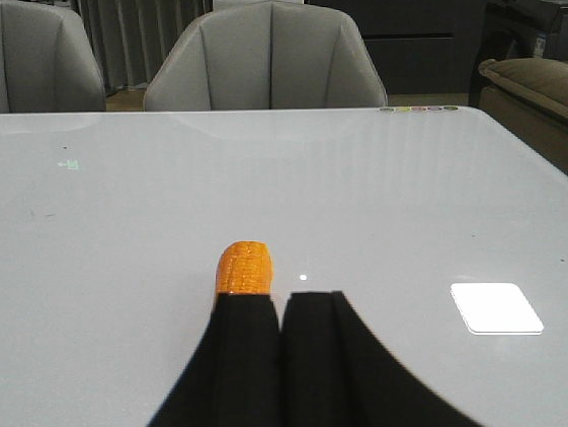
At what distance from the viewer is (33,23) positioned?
1.080 metres

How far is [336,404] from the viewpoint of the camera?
0.085 metres

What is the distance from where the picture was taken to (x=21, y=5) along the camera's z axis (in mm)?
1088

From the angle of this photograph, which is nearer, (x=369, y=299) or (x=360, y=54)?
(x=369, y=299)

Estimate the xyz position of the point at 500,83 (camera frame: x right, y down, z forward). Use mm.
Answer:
(652, -391, 1514)

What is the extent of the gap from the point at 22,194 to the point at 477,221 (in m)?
0.515

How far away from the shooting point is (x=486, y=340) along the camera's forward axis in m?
0.374

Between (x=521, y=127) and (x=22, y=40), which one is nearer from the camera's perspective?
(x=22, y=40)

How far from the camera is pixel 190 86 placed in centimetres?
99.1

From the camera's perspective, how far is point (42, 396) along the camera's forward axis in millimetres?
328

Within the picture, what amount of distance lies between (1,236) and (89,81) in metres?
0.622

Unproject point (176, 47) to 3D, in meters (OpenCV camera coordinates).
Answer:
(-0.216, -0.334, 0.991)

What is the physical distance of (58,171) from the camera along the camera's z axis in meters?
0.648

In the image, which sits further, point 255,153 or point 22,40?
point 22,40

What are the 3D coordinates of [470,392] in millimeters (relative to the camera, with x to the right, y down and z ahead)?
(120, 115, 332)

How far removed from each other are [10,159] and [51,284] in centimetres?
33.7

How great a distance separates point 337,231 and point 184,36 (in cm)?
66.9

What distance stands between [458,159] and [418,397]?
0.637 meters

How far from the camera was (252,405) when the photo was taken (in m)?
0.082

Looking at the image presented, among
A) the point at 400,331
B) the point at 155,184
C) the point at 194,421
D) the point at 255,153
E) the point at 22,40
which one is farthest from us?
the point at 22,40

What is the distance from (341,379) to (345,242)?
40.3cm

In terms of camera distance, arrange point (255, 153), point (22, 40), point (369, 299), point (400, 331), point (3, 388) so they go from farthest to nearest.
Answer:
point (22, 40)
point (255, 153)
point (369, 299)
point (400, 331)
point (3, 388)

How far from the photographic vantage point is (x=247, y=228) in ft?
1.694
